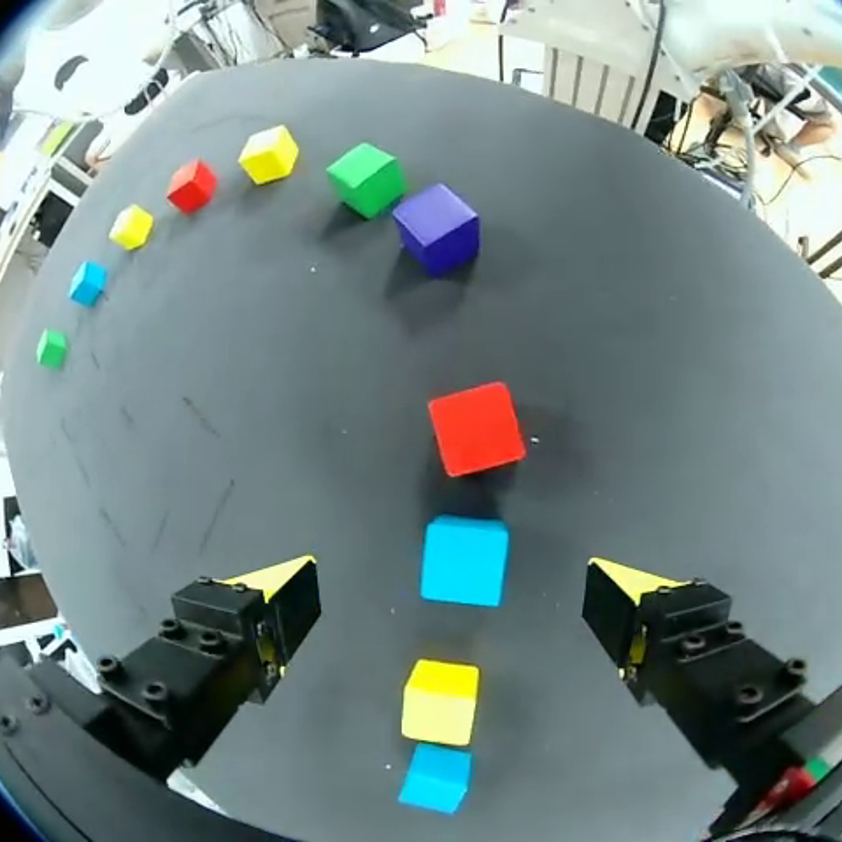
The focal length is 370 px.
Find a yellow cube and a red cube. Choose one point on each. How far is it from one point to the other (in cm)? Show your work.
Yellow cube: at (441, 702), depth ≈ 12.3 cm
Red cube: at (479, 430), depth ≈ 13.5 cm
Offset across the image ≈ 11.5 cm
Depth offset = 13.5 - 12.3 = 1.2 cm
Straight-line distance = √(offset across the image² + depth offset²) = √(11.5² + 1.2²) = 11.6 cm
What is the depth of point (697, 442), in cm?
15.2
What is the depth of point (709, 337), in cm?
15.7
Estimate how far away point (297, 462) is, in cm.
17.4
